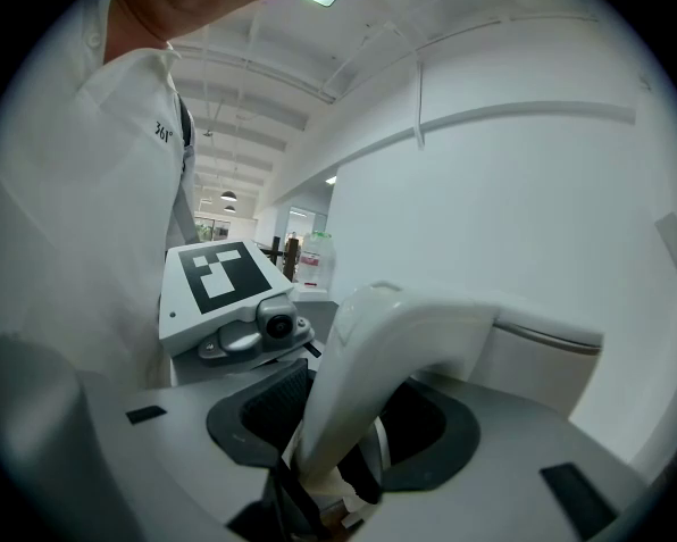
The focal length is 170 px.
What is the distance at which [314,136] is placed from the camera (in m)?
2.372

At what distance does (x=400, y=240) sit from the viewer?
1012 millimetres

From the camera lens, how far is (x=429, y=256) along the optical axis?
843 millimetres

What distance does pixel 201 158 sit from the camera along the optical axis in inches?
159.05

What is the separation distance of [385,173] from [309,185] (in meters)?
1.696

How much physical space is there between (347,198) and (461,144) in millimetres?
1021

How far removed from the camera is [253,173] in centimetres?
531.7

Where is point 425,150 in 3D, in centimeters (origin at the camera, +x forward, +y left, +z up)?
(87.8, -54.0, 75.5)

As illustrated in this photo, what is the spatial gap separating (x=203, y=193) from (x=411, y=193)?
23.528 feet

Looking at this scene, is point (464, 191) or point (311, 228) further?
point (311, 228)

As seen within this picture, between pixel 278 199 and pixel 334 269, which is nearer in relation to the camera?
pixel 334 269

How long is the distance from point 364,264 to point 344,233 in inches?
15.34

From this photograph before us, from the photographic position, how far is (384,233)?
3.692 ft

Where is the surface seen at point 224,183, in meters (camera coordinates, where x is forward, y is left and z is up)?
(5.281, 4.221, 3.285)

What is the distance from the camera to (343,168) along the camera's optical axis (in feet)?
5.311

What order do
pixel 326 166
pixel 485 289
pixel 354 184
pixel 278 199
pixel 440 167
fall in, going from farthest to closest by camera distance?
1. pixel 278 199
2. pixel 326 166
3. pixel 354 184
4. pixel 440 167
5. pixel 485 289

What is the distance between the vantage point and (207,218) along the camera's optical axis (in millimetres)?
5090
